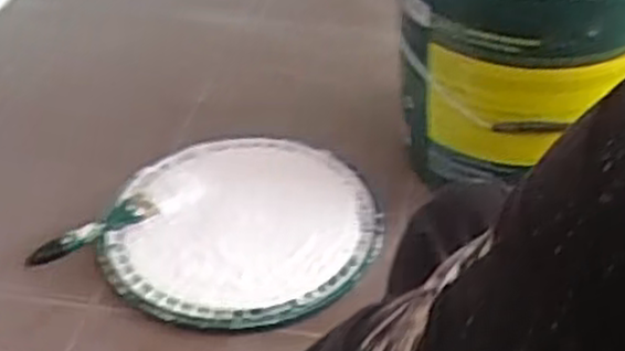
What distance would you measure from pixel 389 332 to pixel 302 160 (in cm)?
83.0

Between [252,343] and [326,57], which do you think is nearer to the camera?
[252,343]

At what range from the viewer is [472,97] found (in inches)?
37.55

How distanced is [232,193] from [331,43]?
491 mm

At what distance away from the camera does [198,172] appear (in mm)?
1100

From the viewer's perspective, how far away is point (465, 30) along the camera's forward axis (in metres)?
0.897

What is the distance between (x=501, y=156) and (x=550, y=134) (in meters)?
0.067

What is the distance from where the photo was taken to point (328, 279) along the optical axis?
954mm

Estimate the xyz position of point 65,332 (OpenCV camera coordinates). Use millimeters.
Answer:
(-257, 164, 926)

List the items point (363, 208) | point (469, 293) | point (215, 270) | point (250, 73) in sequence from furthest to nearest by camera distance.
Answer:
point (250, 73) → point (363, 208) → point (215, 270) → point (469, 293)

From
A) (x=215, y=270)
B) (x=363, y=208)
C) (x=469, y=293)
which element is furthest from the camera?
(x=363, y=208)

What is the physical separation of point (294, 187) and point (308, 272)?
15.0 centimetres

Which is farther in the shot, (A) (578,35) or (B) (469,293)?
(A) (578,35)

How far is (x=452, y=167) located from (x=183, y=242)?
32.4 cm

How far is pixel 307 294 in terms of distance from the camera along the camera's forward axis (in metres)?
0.942

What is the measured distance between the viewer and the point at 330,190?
1079 mm

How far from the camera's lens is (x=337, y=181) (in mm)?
1093

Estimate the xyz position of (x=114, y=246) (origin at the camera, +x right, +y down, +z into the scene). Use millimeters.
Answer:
(-224, 81, 1002)

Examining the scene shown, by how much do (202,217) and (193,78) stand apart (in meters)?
0.425

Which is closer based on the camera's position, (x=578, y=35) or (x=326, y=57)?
(x=578, y=35)

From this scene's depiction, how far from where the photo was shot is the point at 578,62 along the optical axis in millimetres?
911

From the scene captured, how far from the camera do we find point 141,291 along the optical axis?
0.947 metres

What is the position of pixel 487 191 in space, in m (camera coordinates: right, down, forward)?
(0.133, 0.012, 0.664)
